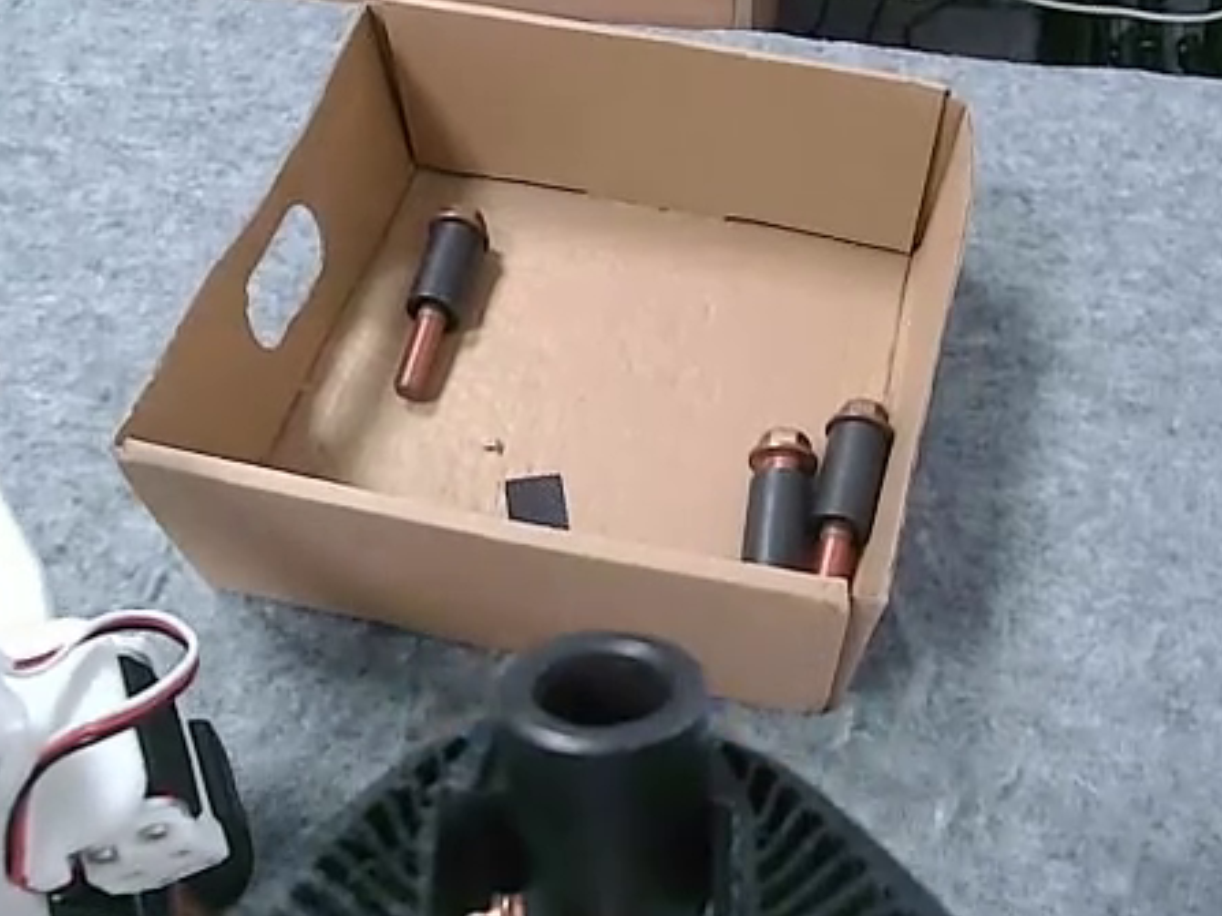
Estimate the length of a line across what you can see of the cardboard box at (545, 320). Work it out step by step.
Actual size: about 19.1 cm
Edge pixels: (475, 645), (609, 28)
Size in the image = sqrt((609 - 475)^2 + (645 - 28)^2) = 631 px
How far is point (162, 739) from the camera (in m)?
0.26
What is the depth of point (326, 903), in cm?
10.1
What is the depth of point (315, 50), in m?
0.48
